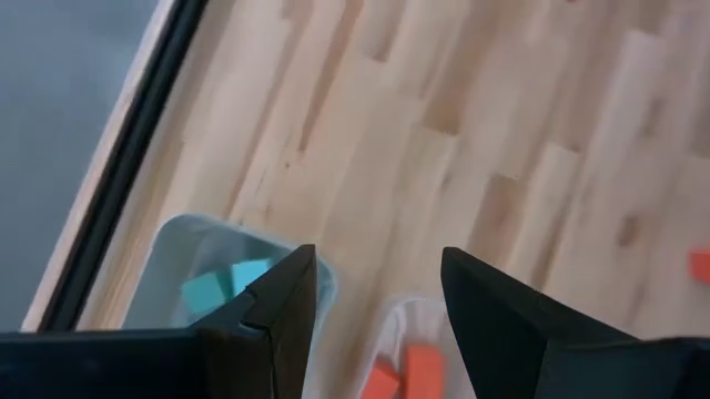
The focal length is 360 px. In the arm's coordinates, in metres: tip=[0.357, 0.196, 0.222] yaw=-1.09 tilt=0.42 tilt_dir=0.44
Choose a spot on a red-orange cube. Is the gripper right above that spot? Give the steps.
Red-orange cube: at (423, 356)
Where the gripper would land: (364, 239)
Error right in the picture ≈ 0.051 m
Error up in the picture ≈ -0.102 m
Picture right, in the arm's axes = (cos(yaw), sin(yaw)) = (cos(-1.09), sin(-1.09)) = (0.462, -0.887)
Picture up, in the arm's axes = (-sin(yaw), cos(yaw)) = (0.887, 0.462)
Move = error right * picture right + error up * picture up = 0.051 * (0.462, -0.887) + (-0.102) * (0.887, 0.462) = (-0.067, -0.092) m
Target = tip + move = (0.357, 0.196) + (-0.067, -0.092) = (0.290, 0.104) m
Distance to move = sqrt((-0.067)^2 + (-0.092)^2) = 0.114 m
Lined up (within 0.02 m)? 0.114 >= 0.02, so no
